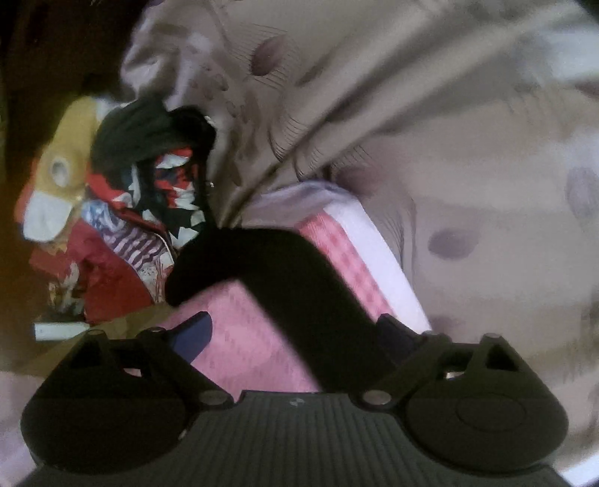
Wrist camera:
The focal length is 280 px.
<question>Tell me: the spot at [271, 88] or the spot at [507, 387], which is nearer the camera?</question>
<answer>The spot at [507, 387]</answer>
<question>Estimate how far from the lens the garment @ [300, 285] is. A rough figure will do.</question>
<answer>Around 8 inches</answer>
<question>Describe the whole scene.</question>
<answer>A black gripper at the bottom of the view faces rumpled beige fabric patterned with dark oval or leaf-like shapes. A long black piece of cloth lies across pink and white fabric in the middle. On the left is a pile of colourful cloth items in red, yellow, black and white.</answer>
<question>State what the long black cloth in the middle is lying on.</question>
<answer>Pink and white fabric</answer>
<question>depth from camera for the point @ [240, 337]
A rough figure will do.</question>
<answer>Around 7 inches</answer>
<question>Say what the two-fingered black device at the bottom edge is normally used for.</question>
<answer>Gripping and picking up objects</answer>
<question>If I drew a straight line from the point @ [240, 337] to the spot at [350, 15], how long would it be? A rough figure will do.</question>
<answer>Around 14 inches</answer>
